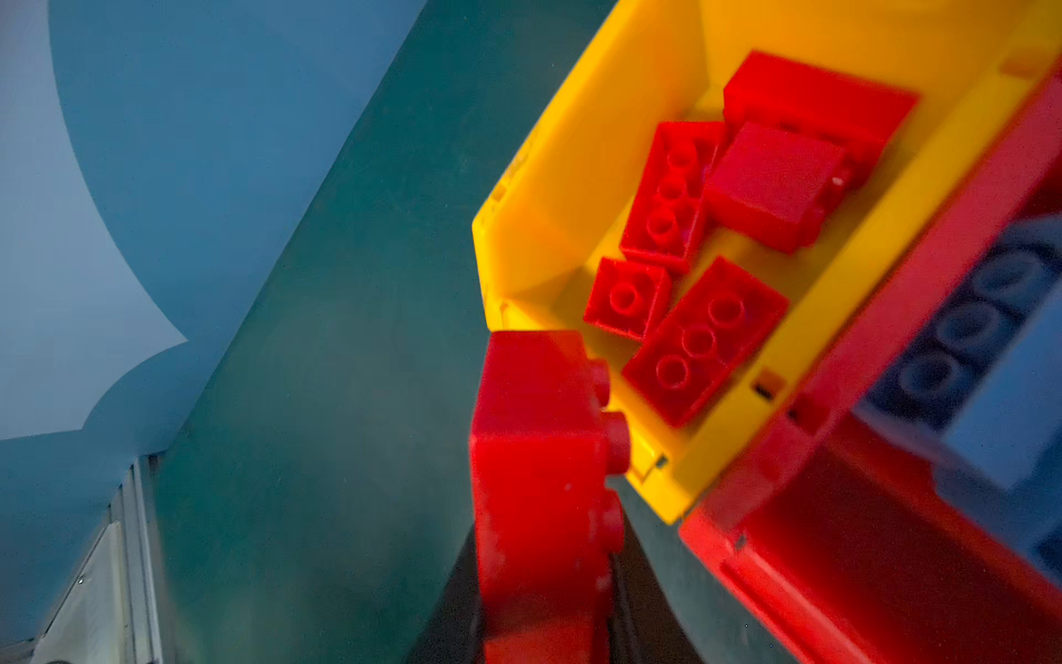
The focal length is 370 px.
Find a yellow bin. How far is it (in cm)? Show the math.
Location: (968, 51)
Opposite edges: (592, 40), (882, 276)
Apparent size = √((882 - 592)² + (276 - 40)²) = 374 px
Physical size ≈ 12.5 cm
Depth = focal length · physical size / apparent size = 370 · 12.5 / 374 = 12.4 cm
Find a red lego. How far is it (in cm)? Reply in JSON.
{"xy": [724, 316], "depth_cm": 14.6}
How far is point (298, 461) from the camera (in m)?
0.300
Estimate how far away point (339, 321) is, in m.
0.318
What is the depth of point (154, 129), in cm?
31.5
